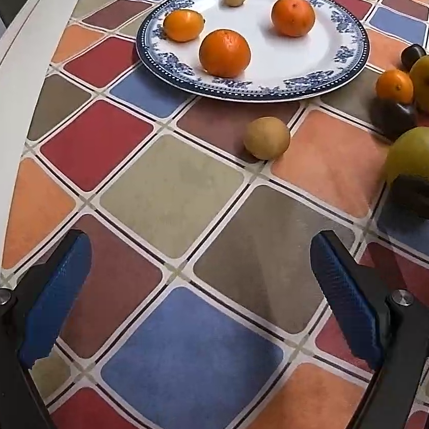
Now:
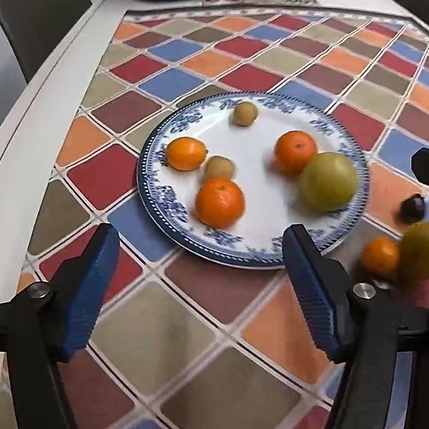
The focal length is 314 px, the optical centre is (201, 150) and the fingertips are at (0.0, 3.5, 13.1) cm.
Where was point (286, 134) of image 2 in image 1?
[280, 0]
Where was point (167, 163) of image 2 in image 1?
[165, 37]
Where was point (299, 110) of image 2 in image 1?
out of view
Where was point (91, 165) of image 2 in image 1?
[88, 57]
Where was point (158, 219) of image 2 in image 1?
[164, 76]
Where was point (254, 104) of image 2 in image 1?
out of view
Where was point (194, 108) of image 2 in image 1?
out of view
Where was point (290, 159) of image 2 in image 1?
[286, 16]
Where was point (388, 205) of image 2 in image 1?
[388, 57]
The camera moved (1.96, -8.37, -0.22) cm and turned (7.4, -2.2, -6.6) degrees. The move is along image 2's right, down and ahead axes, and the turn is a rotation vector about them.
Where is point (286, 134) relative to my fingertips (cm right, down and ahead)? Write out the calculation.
In image 1: (280, 0)
Lens distortion: too large to triangulate
Depth ≈ 27.7 cm
Right of the camera ≈ 7.7 cm
Down from the camera ≈ -1.4 cm
Offset = (right, down, depth) - fingertips = (7.7, -1.4, 27.7) - (0.0, 3.5, 13.1) = (7.7, -4.9, 14.6) cm
Between the fingers? no
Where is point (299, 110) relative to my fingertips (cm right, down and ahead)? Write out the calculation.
In image 1: out of view, so can't triangulate
Depth ≈ 33.9 cm
Right of the camera ≈ 11.0 cm
Down from the camera ≈ -4.4 cm
Offset = (right, down, depth) - fingertips = (11.0, -4.4, 33.9) - (0.0, 3.5, 13.1) = (11.0, -7.9, 20.8) cm
Between the fingers? no
